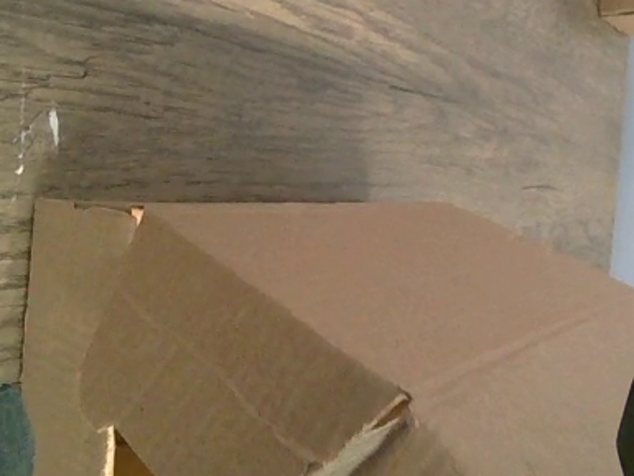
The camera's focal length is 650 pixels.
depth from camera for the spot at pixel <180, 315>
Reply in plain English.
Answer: Looking through the camera, the spot at pixel <180, 315> is about 0.156 meters away.
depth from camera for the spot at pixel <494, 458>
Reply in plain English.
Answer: Looking through the camera, the spot at pixel <494, 458> is about 0.118 meters away.
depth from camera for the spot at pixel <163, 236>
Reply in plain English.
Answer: Looking through the camera, the spot at pixel <163, 236> is about 0.167 meters away.
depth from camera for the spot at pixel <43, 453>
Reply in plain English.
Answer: Looking through the camera, the spot at pixel <43, 453> is about 0.199 meters away.
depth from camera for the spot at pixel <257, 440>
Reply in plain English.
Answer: Looking through the camera, the spot at pixel <257, 440> is about 0.132 meters away.
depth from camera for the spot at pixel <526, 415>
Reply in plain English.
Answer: Looking through the camera, the spot at pixel <526, 415> is about 0.135 meters away.
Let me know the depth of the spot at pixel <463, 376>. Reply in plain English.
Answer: The spot at pixel <463, 376> appears at a camera distance of 0.137 meters.
